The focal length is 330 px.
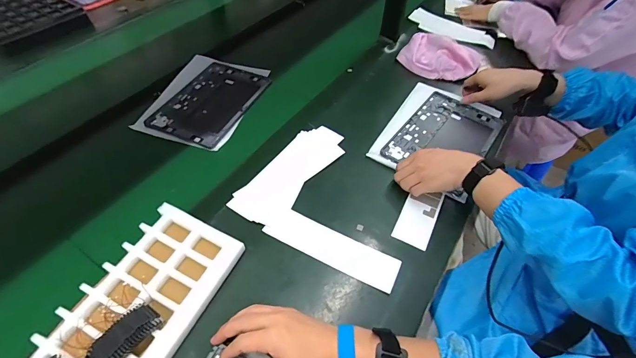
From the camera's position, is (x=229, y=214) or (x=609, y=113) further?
(x=609, y=113)

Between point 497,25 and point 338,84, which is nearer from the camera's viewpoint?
point 338,84

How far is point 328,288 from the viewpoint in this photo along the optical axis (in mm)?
473

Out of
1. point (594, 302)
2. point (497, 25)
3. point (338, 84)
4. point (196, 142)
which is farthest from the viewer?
point (497, 25)

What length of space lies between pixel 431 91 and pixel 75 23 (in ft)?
3.13

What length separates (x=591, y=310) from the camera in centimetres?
39.5

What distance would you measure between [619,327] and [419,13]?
36.00 inches

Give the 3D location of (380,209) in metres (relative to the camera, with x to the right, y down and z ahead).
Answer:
(0.105, 0.052, 0.556)

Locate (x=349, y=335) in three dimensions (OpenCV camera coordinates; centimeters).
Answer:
(3.9, 19.3, 40.7)

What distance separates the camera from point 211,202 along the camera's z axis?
54.4 cm

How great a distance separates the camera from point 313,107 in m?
0.71

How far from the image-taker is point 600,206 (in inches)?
18.58

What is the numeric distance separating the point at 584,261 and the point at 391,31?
676 mm

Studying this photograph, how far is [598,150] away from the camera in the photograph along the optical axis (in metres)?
0.54

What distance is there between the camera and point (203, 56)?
0.81 metres

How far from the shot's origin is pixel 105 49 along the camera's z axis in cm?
88.7

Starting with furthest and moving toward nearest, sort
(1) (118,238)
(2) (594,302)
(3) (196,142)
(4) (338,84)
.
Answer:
(4) (338,84) → (3) (196,142) → (1) (118,238) → (2) (594,302)

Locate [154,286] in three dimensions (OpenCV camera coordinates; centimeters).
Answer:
(-22.0, 14.5, 44.2)

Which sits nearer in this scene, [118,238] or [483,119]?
[118,238]

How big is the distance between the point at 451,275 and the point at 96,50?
3.368ft

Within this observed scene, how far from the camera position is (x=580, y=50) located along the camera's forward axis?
29.44 inches

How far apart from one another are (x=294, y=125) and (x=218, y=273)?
329 mm

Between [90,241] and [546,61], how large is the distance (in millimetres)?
1016
